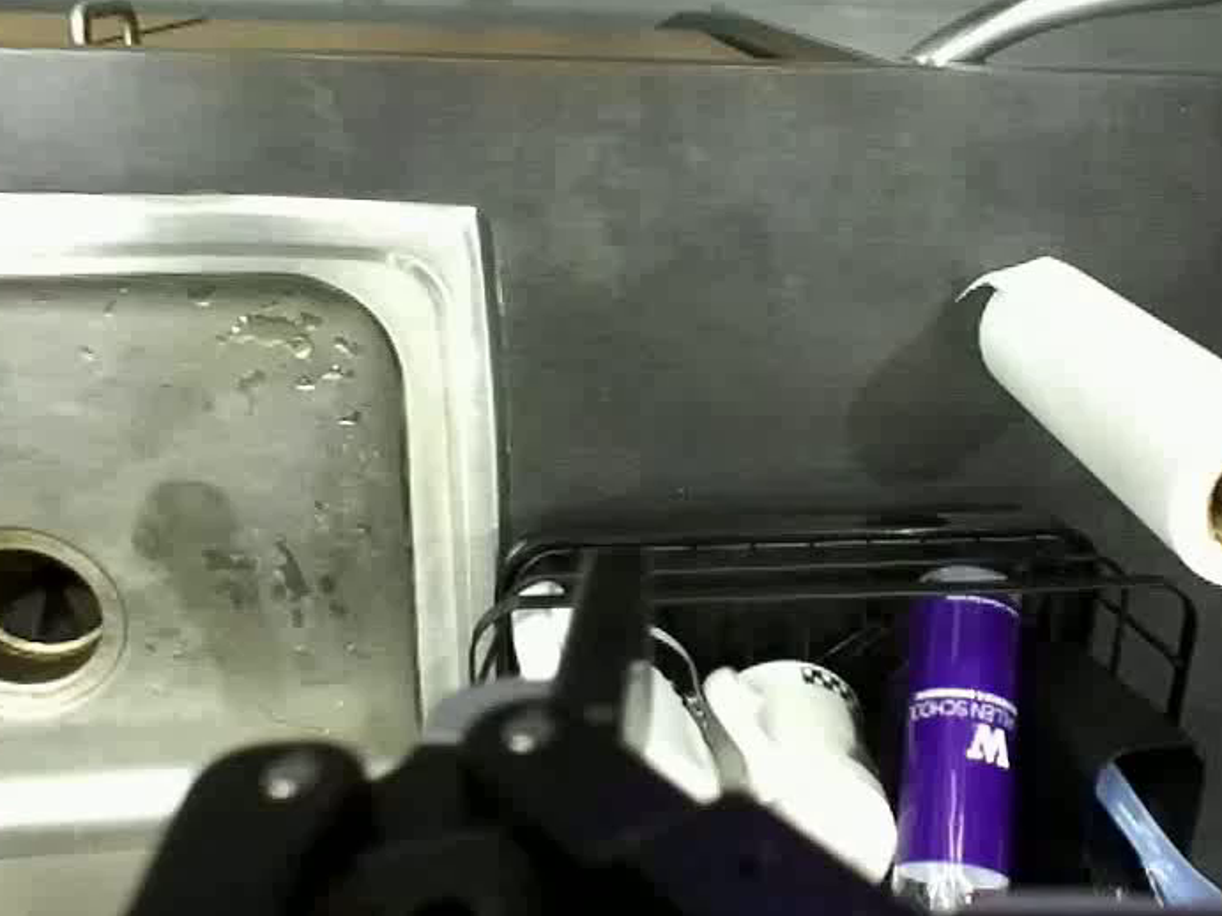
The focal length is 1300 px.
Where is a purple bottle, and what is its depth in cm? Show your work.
Location: (952, 844)
Edges: (907, 749), (1012, 756)
Size in pixels = √((1012 - 907)² + (756 - 749)²) = 105 px
Actual size ≈ 4.4 cm
Distance = focal length · actual size / size in pixels = 1300 · 4.4 / 105 = 54.5 cm
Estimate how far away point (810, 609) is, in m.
0.621
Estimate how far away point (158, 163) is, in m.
0.534
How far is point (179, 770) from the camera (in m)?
0.771
